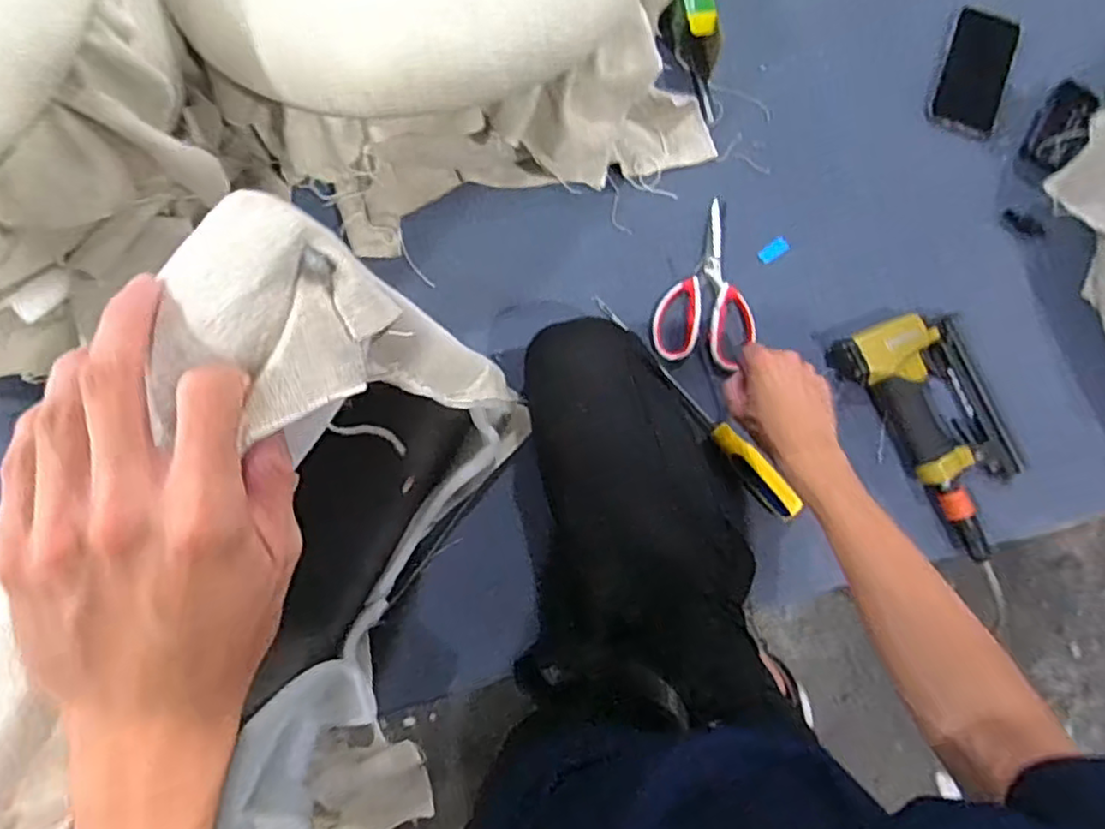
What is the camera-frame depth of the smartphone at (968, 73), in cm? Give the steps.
Edges: (992, 13), (957, 132)
Real span parallel to the image plane ≈ 14.8 cm
Span in the image = √((992 - 957)² + (132 - 13)²) = 124 px
Focal length ≈ 660 px
Distance from the camera = focal length × real span / span in the image = 660 × 14.8 / 124 = 78.8 cm
